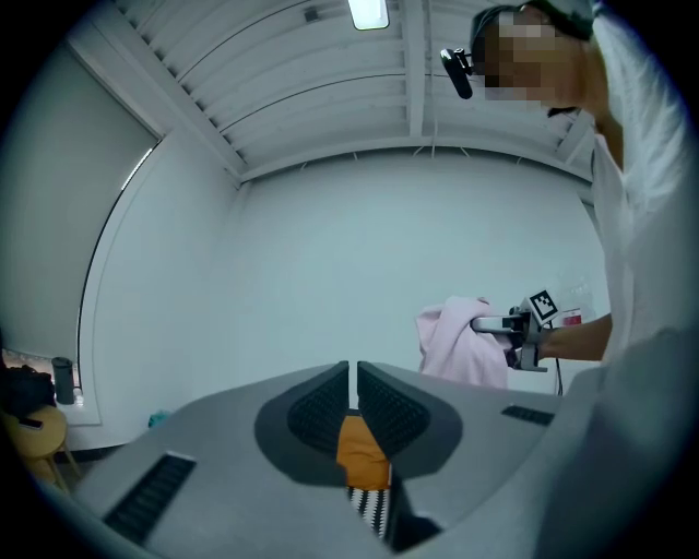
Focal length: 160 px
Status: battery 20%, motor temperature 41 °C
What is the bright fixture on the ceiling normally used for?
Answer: Lighting the room
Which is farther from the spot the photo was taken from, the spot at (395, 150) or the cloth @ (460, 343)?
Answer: the spot at (395, 150)
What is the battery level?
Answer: 20%
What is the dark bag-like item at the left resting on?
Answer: A wooden stool
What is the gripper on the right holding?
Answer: It is holding a pink cloth.
